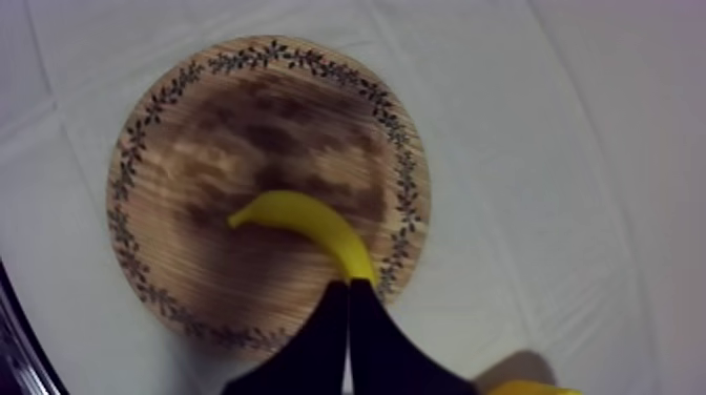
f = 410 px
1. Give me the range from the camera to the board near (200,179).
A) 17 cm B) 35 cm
B) 35 cm
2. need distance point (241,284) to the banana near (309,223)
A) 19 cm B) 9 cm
B) 9 cm
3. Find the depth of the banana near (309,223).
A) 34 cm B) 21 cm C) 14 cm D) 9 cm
A) 34 cm
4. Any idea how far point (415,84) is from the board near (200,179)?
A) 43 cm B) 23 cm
B) 23 cm
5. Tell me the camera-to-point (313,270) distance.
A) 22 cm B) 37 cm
B) 37 cm
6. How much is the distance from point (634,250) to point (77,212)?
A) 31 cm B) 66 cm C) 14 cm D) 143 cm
B) 66 cm
